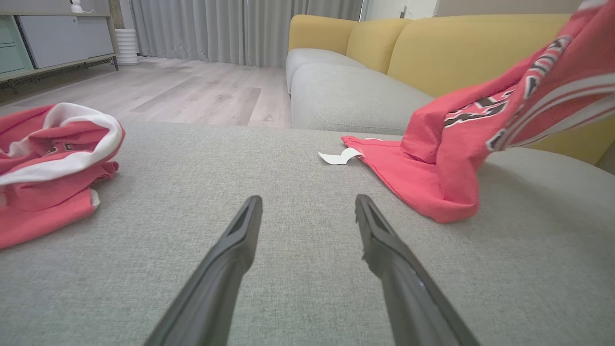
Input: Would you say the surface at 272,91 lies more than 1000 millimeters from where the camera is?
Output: Yep.
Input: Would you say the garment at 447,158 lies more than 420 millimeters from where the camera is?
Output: Nope.
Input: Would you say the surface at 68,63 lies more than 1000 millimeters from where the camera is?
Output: Yep.
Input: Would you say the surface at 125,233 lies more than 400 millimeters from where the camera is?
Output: Nope.
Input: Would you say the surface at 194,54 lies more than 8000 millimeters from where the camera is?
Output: Nope.
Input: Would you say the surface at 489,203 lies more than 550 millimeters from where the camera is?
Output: Nope.
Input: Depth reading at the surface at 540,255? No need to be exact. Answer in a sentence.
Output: It's about 206 millimeters away.
